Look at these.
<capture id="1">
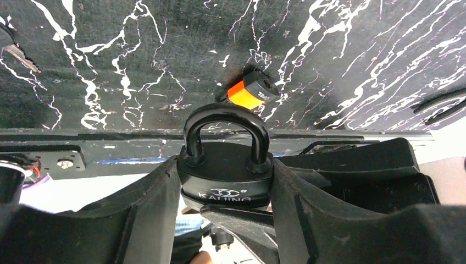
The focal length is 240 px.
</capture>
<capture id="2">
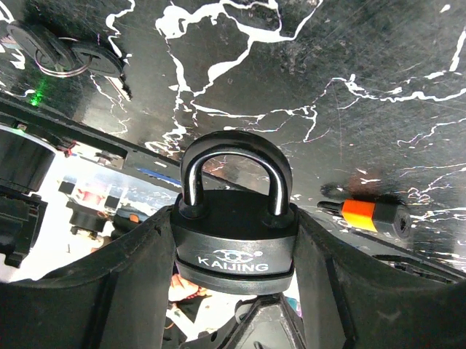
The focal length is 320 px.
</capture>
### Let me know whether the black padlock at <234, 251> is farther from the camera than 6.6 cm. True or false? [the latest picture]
true

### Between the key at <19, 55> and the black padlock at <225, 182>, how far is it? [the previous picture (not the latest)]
19.7 cm

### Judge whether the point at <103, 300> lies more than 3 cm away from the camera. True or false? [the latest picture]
true

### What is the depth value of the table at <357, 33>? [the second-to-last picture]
23.9 cm

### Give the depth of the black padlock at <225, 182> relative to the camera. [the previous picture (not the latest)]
12.1 cm

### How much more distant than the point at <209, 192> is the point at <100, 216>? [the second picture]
90.6 cm

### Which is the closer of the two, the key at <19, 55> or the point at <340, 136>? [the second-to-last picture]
the key at <19, 55>

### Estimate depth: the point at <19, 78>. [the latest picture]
21.6 cm

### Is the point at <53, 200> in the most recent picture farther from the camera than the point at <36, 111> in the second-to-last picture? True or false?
true

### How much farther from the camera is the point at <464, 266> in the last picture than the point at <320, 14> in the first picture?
17.9 cm

